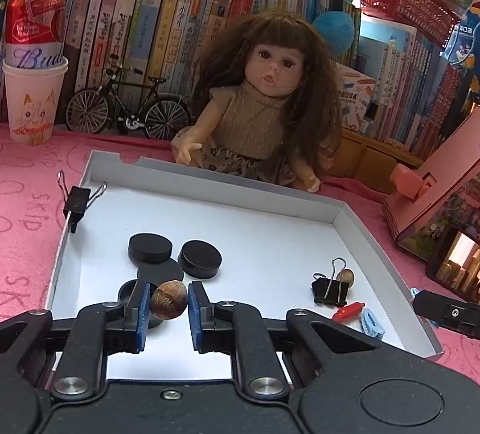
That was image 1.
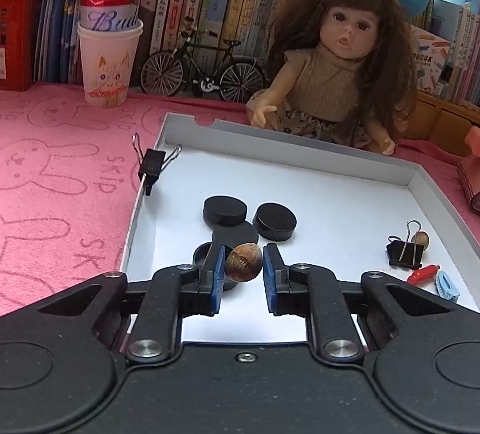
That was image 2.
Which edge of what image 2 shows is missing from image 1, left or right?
left
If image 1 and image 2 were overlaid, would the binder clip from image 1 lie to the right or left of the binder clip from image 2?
left
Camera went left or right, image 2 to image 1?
right
